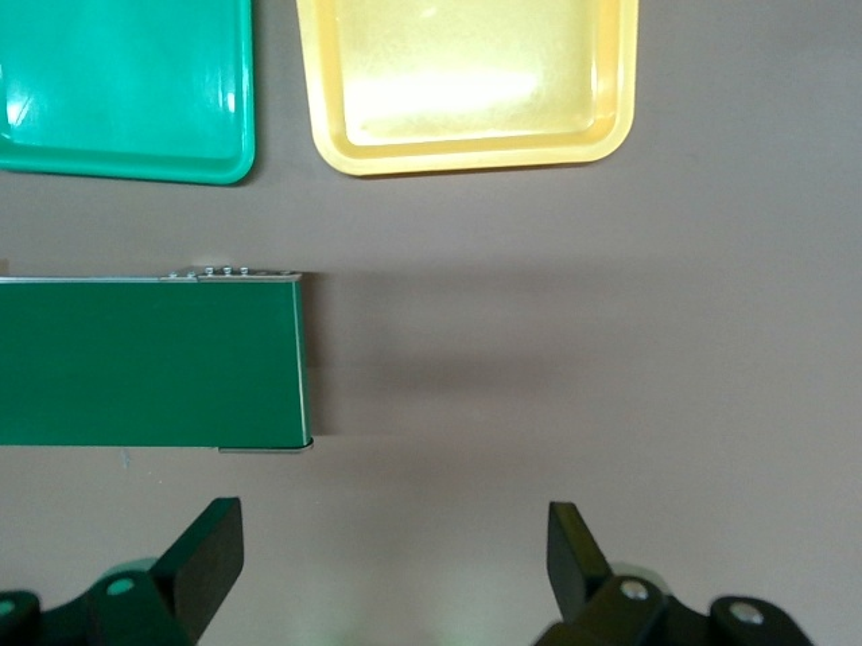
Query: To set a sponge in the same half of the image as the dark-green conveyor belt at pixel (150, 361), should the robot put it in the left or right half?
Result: Left
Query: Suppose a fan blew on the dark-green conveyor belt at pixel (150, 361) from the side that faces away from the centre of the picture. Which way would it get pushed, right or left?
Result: Right
